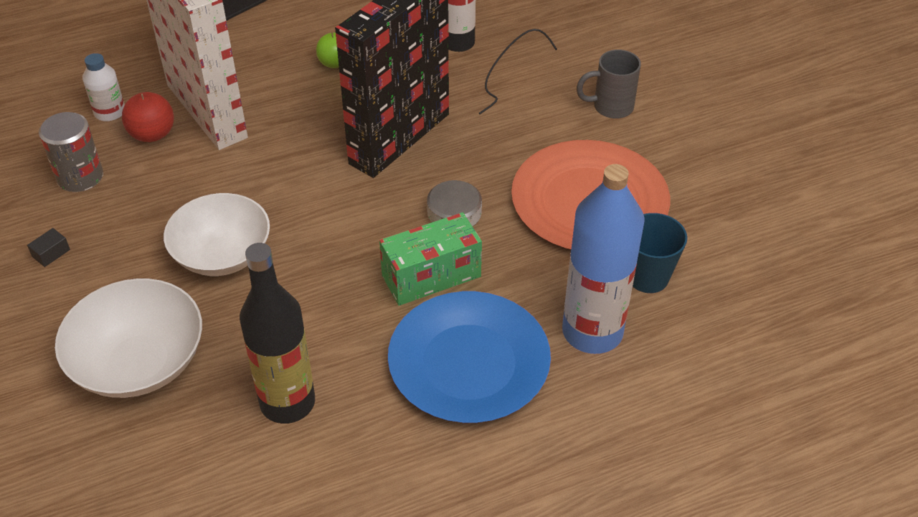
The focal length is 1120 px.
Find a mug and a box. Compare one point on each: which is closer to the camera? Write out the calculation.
Mug: at (614, 84), depth ≈ 185.0 cm
Box: at (431, 258), depth ≈ 158.6 cm
Depths: 158.6 < 185.0
Closer: box
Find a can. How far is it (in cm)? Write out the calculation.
Pixel: (71, 151)
Edge pixels: (58, 114), (83, 190)
Span in pixels = √((83 − 58)² + (190 − 114)²) = 80 px
Actual span ≈ 12.4 cm
Depth = focal length × actual span / span in pixels = 1120 × 12.4 / 80 = 173.6 cm
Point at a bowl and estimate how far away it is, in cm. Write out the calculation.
Pixel: (215, 233)
Edge pixels: (163, 234), (268, 234)
Span in pixels = 268 − 163 = 105 px
Actual span ≈ 15.4 cm
Depth = focal length × actual span / span in pixels = 1120 × 15.4 / 105 = 164.3 cm
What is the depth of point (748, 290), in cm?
165.2
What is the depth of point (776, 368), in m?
1.56
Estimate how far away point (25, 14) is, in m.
2.09
